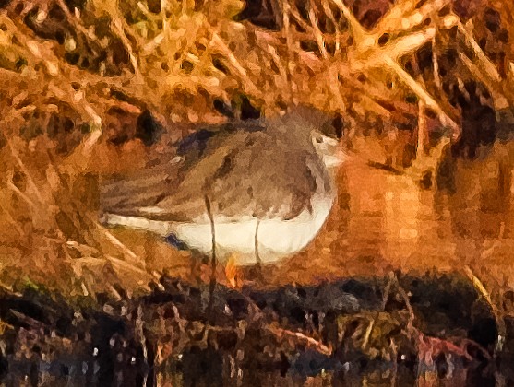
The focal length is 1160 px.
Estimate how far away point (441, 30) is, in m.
0.861
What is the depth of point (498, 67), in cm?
86.0
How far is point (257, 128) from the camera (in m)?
0.855
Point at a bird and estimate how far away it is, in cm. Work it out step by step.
Pixel: (236, 187)
Endpoints: (101, 216), (343, 159)
Apparent size = √((343 − 101)² + (216 − 159)²) = 249 px
Physical size ≈ 18.0 cm
Depth = focal length × physical size / apparent size = 1160 × 18.0 / 249 = 83.9 cm
